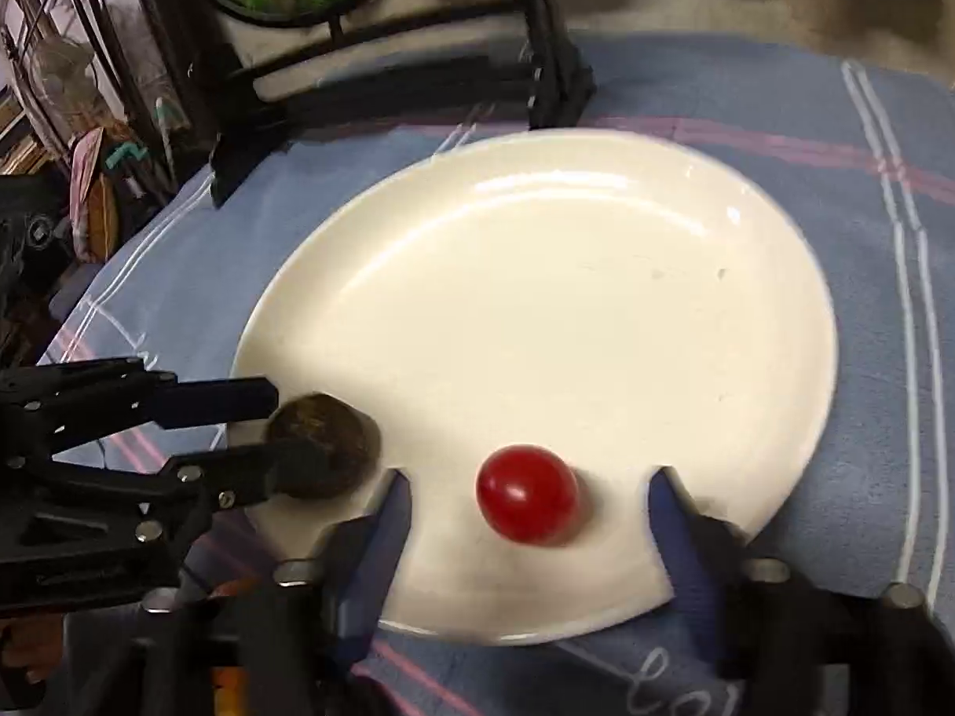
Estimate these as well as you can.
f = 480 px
Depth relative to the camera, the white plate at (606,301) vs the red cherry tomato at (528,492): closer or farther? Answer: farther
Relative to where the white plate at (606,301) is in the frame, is the red cherry tomato at (528,492) up or down? Answer: down
Hey, quick question: would the red cherry tomato at (528,492) be narrow enough for the gripper if the fingers open to 0.02 m? Answer: no
